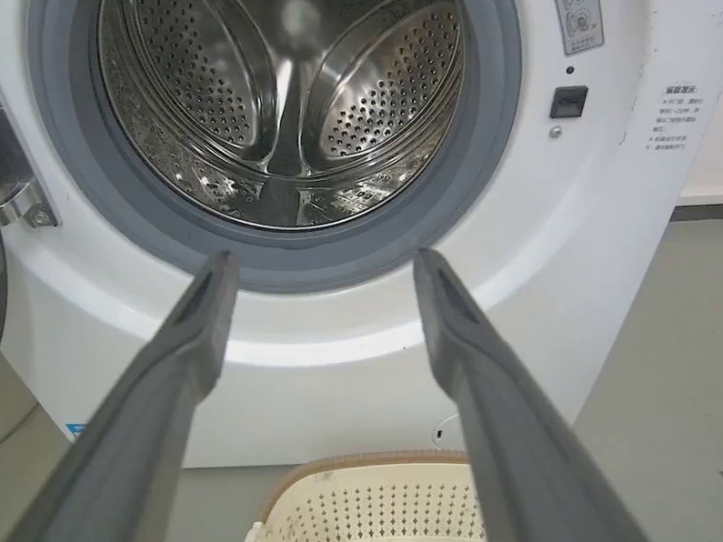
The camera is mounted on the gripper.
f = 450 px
Prompt: Depth of the basket near (x=375, y=502) from the viewer, in inches? No need to be exact. Format: JSON
Response: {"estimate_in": 20}

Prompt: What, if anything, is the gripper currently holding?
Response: Nothing

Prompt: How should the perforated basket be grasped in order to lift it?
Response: By its rim

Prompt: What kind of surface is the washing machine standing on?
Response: The washing machine is standing on a plain grey floor.

Prompt: What's the depth of pixel (x=298, y=411) in this frame, in inches? No need to be exact. Format: JSON
Response: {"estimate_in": 20}

Prompt: Please report the distance between the lens and pixel (x=28, y=161). Measure in inches. No need to be exact. Format: JSON
Response: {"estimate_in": 12}

